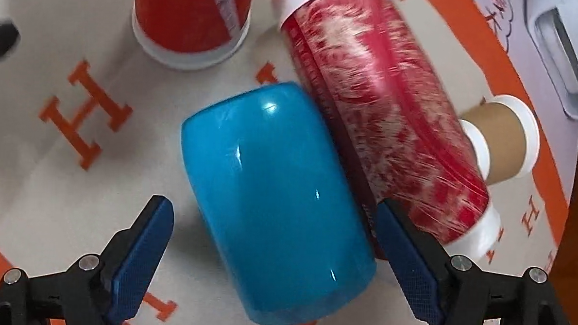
The distance between the lens and the blue plastic cup at <277, 204> is 11.4 centimetres.
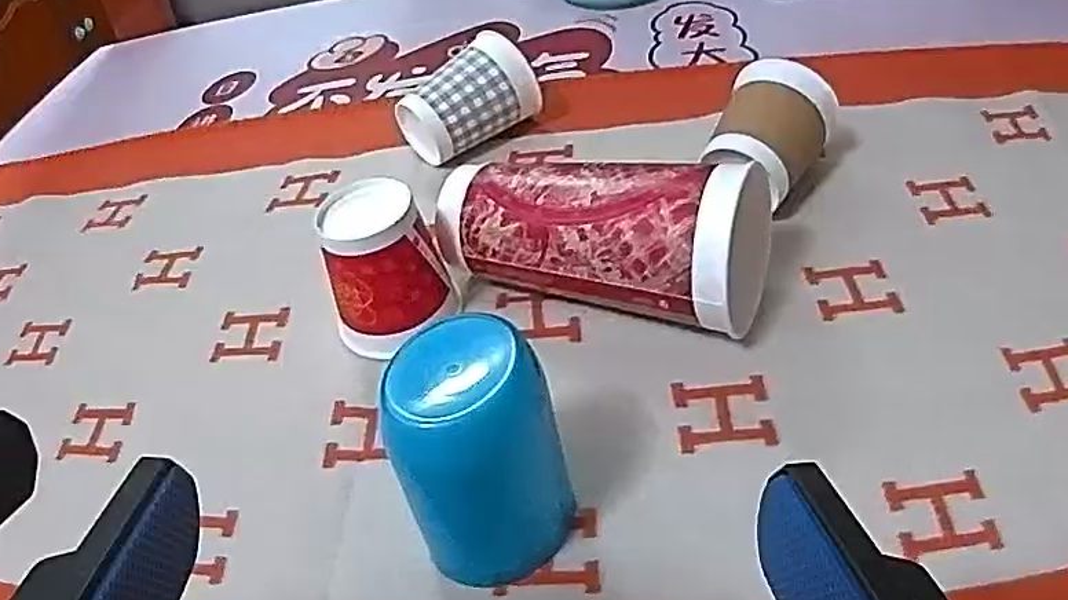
The distance between the lens and the blue cup at <467, 416> is 28.9 centimetres.
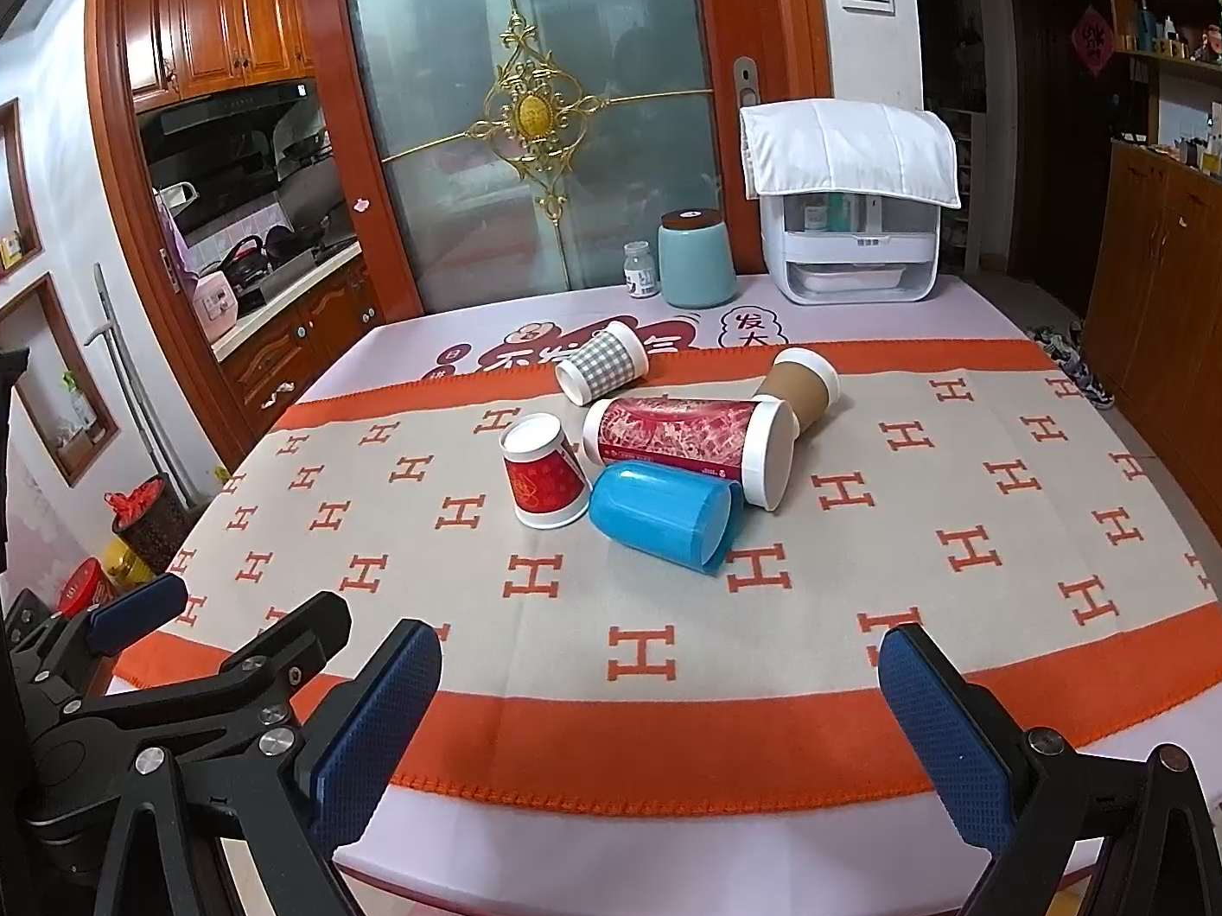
The distance between the lens and the teal canister is 70.6 centimetres.
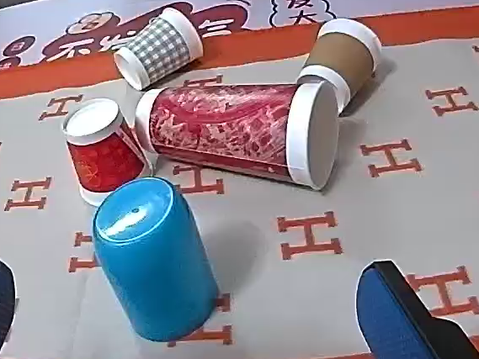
The distance between the lens and the brown cup at <347, 54> is 48.0 centimetres.
